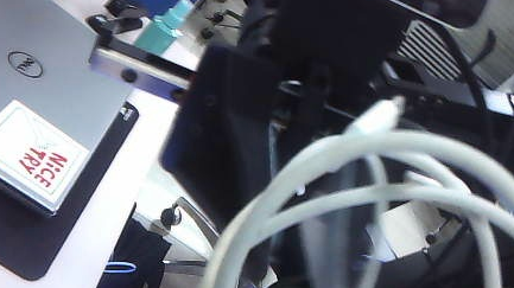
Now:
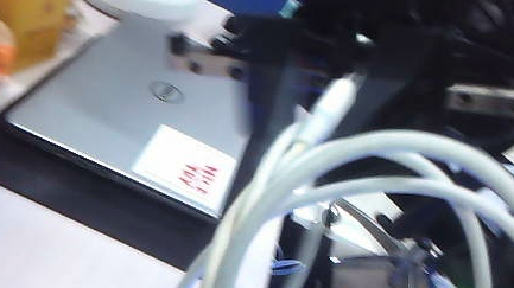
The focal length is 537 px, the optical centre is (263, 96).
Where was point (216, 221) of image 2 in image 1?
[52, 216]
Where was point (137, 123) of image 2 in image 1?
out of view
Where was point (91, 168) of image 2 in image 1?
out of view
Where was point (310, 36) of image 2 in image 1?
moved
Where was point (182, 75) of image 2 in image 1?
[49, 49]
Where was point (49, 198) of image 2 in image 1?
out of view
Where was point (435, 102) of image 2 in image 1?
hidden
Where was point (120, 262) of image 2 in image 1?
out of view
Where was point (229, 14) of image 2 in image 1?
out of view
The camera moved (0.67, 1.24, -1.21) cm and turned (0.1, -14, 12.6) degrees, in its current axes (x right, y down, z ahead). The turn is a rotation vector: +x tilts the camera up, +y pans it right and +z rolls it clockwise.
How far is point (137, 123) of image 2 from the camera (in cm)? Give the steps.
Match in image 1: out of view, so can't triangulate
Depth by eye ≈ 60.0 cm
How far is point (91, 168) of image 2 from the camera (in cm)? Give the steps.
Match in image 1: out of view, so can't triangulate
Depth by eye ≈ 52.8 cm
